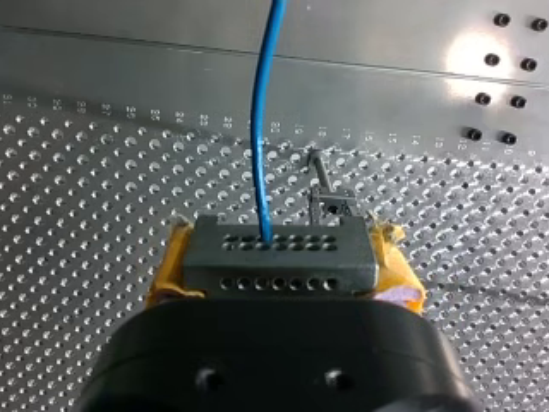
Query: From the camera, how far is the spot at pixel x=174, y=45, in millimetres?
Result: Roughly 437 mm.
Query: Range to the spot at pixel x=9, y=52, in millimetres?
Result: 440 mm from the camera.
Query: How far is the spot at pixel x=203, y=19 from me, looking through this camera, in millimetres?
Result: 428 mm or so.
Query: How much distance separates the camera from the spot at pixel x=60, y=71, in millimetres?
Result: The spot at pixel x=60, y=71 sits about 444 mm away.
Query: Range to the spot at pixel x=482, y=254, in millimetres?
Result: The depth is 493 mm.
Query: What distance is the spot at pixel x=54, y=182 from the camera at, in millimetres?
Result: 479 mm or so.
